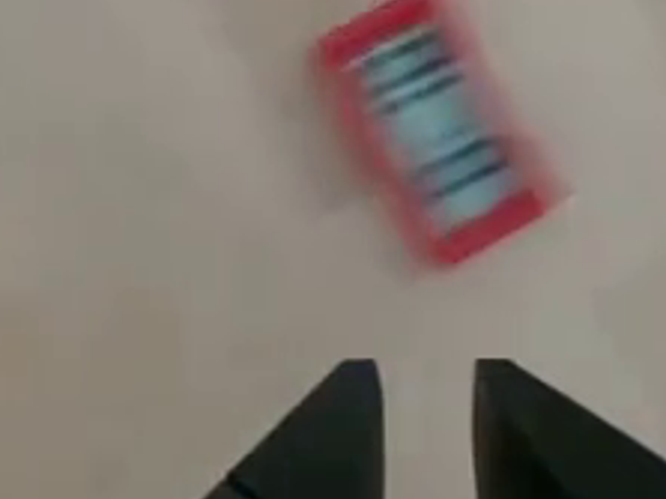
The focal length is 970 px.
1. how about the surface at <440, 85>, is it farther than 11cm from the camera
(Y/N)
Y.
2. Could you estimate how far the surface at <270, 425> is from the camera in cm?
23.9cm.
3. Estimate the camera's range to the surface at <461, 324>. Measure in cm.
24.1cm.
